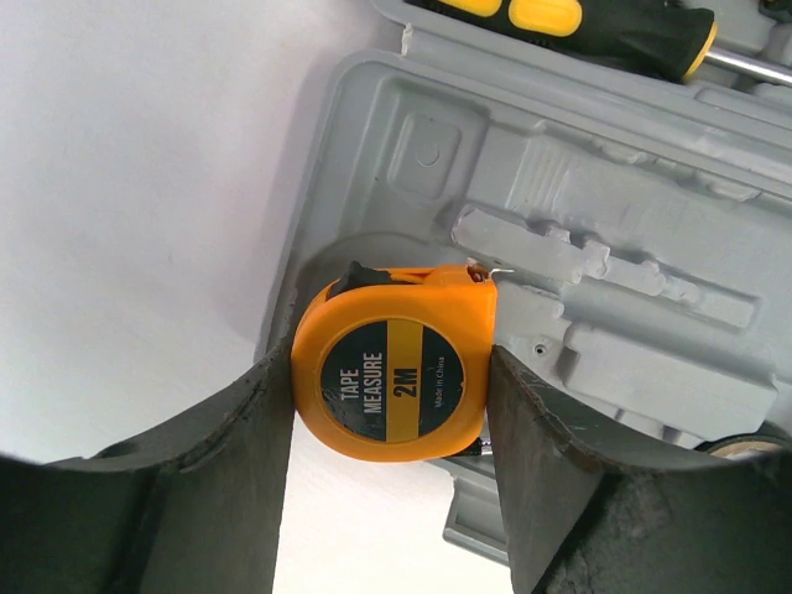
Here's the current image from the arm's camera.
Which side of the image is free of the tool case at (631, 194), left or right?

Left

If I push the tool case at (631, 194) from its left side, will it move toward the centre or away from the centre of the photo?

Away from the centre

